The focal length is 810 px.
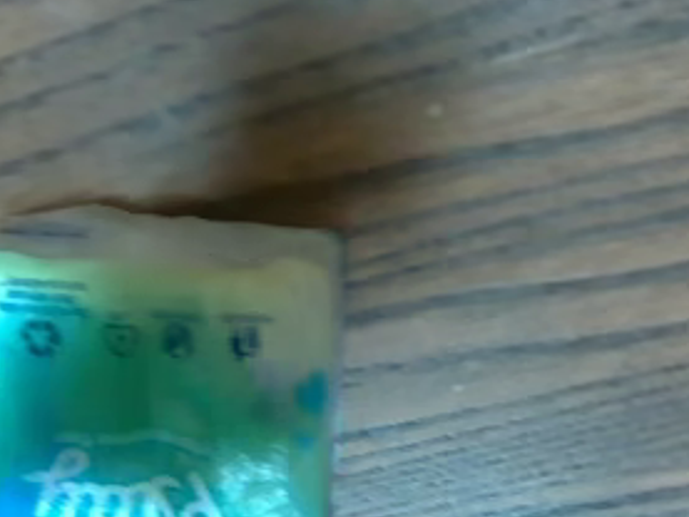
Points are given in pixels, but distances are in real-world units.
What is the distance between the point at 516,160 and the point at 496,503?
0.06 metres

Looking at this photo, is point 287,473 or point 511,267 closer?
point 287,473

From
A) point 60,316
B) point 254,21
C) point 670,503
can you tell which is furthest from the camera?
point 670,503

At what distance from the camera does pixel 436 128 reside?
0.391 ft

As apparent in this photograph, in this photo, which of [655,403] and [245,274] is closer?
[245,274]

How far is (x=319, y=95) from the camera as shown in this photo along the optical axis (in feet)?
0.39

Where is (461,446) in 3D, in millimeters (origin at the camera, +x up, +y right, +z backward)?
(-31, 19, -132)

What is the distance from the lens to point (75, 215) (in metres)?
0.12

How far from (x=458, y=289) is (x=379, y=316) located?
13 mm

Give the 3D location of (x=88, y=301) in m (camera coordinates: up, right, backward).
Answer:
(-0.005, -0.030, -0.094)

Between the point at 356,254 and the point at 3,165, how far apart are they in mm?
55

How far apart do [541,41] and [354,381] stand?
58mm

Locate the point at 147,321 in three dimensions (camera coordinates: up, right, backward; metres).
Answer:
(-0.007, -0.023, -0.093)

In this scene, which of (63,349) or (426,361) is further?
(426,361)

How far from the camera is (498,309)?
0.415 feet

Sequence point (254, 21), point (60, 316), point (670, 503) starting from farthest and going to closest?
point (670, 503) → point (254, 21) → point (60, 316)

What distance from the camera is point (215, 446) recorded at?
97 mm

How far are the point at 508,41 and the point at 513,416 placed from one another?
58 millimetres

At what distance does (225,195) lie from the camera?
0.396 feet

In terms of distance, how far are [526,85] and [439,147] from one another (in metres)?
0.01

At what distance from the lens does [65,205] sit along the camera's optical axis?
0.394 ft

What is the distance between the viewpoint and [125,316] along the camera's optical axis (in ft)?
0.31

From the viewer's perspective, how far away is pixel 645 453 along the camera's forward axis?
5.25 inches
